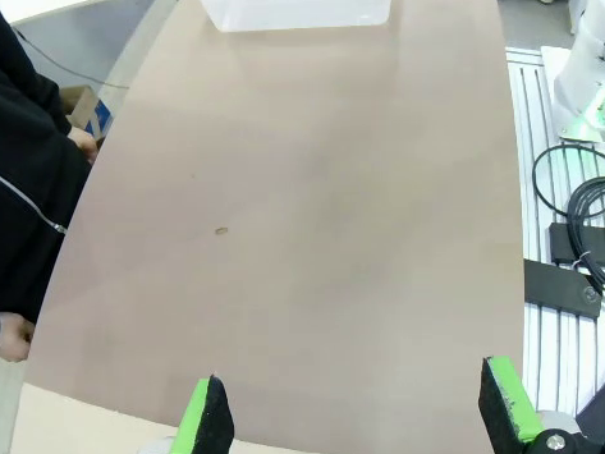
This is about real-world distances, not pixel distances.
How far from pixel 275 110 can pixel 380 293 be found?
0.993 ft

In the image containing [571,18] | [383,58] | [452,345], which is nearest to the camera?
[452,345]

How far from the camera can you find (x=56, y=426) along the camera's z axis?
37.0 centimetres

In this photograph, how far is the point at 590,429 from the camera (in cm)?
48.2

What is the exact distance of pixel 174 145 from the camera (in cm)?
64.1

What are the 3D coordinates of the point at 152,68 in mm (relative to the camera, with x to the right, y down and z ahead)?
(-258, -272, 736)

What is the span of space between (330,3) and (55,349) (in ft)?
2.049

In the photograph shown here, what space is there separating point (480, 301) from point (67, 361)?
1.638 feet

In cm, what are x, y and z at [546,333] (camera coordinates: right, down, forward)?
(34.0, 14.6, 57.1)

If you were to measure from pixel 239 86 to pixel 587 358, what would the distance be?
0.644 meters

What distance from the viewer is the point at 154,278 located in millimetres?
548

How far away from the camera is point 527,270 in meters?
0.603

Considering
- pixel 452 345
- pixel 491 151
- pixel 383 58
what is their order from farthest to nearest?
pixel 383 58 > pixel 491 151 > pixel 452 345

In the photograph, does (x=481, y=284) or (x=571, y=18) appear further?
(x=571, y=18)

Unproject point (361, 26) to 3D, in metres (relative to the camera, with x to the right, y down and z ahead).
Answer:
(0.091, -0.325, 0.697)

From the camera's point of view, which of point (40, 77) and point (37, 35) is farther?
point (37, 35)

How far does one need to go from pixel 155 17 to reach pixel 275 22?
6.695ft

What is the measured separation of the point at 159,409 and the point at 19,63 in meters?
0.566

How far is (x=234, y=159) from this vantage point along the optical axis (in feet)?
1.998

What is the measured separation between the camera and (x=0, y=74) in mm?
573

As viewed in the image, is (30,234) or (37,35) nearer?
(30,234)

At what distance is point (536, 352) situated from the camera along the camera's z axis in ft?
1.851

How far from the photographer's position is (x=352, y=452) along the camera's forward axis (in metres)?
0.420
